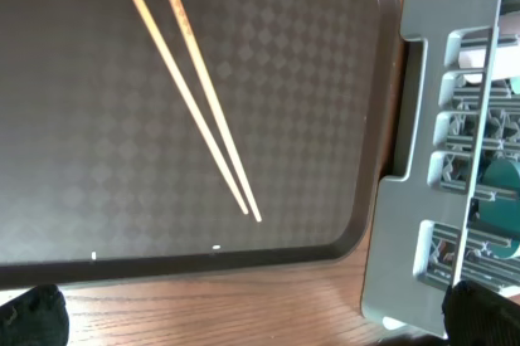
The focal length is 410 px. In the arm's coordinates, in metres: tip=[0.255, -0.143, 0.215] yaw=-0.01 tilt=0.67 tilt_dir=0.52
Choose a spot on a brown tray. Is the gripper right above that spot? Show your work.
Brown tray: pixel (32, 165)
Going straight down, the gripper lands at: (66, 171)
Error right in the picture ≈ -0.021 m
Error up in the picture ≈ 0.006 m
Picture right, in the arm's axes = (cos(yaw), sin(yaw)) = (cos(-0.01), sin(-0.01)) = (1.000, -0.010)
Picture up, in the arm's axes = (-sin(yaw), cos(yaw)) = (0.010, 1.000)
Move = error right * picture right + error up * picture up = -0.021 * (1.000, -0.010) + 0.006 * (0.010, 1.000) = (-0.021, 0.006) m
Target = tip + move = (0.255, -0.143) + (-0.021, 0.006) = (0.234, -0.137) m
Length of the move = sqrt((-0.021)^2 + 0.006^2) = 0.022 m
Lined up (within 0.02 m)? 0.022 >= 0.02, so no
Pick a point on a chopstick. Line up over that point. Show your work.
Chopstick: pixel (231, 152)
Going straight down, the gripper lands at: (66, 171)
Error right in the picture ≈ 0.128 m
Error up in the picture ≈ 0.005 m
Picture right, in the arm's axes = (cos(yaw), sin(yaw)) = (cos(-0.01), sin(-0.01)) = (1.000, -0.010)
Picture up, in the arm's axes = (-sin(yaw), cos(yaw)) = (0.010, 1.000)
Move = error right * picture right + error up * picture up = 0.128 * (1.000, -0.010) + 0.005 * (0.010, 1.000) = (0.128, 0.004) m
Target = tip + move = (0.255, -0.143) + (0.128, 0.004) = (0.383, -0.139) m
Length of the move = sqrt(0.128^2 + 0.004^2) = 0.128 m
Already lined up (within 0.02 m)? 0.128 >= 0.02, so no
